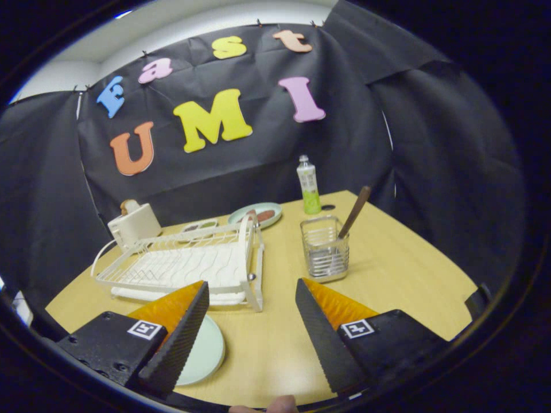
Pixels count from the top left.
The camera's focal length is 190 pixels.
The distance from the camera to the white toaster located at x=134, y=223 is 0.537 m.
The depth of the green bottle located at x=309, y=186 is 0.590 m.
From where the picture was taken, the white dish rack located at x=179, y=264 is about 0.424 m away.
